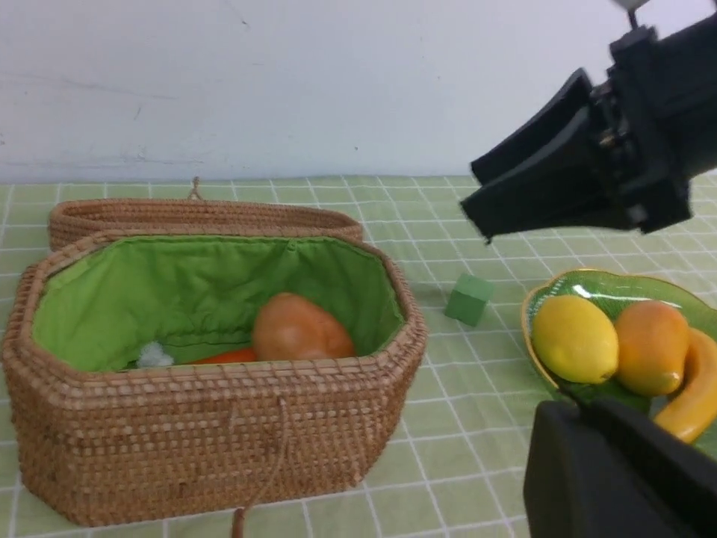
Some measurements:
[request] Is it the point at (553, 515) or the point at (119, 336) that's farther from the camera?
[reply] The point at (119, 336)
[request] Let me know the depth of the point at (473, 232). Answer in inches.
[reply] 31.0 inches
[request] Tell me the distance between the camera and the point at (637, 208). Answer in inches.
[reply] 12.0 inches
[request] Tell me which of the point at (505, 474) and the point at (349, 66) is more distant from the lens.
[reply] The point at (349, 66)
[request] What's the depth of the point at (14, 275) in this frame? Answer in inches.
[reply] 23.4 inches
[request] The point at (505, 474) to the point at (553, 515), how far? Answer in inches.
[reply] 17.2 inches
